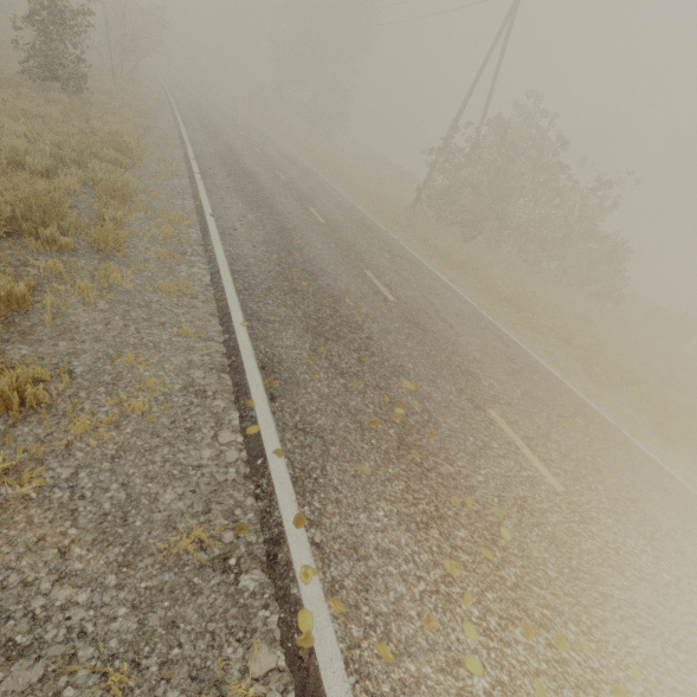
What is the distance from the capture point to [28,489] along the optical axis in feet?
9.54

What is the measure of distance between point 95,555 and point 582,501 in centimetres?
535

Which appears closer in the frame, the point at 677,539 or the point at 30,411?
the point at 30,411

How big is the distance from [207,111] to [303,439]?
29394 mm

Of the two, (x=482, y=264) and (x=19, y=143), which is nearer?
(x=19, y=143)

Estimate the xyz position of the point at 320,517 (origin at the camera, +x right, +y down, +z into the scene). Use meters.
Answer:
(-0.26, 1.54, 3.45)

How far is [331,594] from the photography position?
116 inches

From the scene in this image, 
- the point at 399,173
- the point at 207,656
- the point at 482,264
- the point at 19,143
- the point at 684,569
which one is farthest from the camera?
the point at 399,173

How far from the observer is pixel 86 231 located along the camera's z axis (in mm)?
6416

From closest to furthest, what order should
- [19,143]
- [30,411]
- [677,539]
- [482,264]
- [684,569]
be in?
1. [30,411]
2. [684,569]
3. [677,539]
4. [19,143]
5. [482,264]

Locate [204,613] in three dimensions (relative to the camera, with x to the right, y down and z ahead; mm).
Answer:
(-1022, 1879, 2695)

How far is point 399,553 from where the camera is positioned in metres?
3.40

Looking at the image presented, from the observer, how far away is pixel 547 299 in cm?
1457

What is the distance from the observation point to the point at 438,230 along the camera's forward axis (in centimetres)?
1908

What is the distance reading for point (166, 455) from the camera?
3620 millimetres

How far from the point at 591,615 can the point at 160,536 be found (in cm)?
391

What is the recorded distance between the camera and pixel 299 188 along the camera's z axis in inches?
605

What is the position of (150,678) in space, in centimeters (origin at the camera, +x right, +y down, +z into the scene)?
(-121, 202, 233)

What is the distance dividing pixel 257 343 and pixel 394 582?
3.45m

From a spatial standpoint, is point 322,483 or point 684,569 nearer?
point 322,483

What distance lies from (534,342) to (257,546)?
9.88m
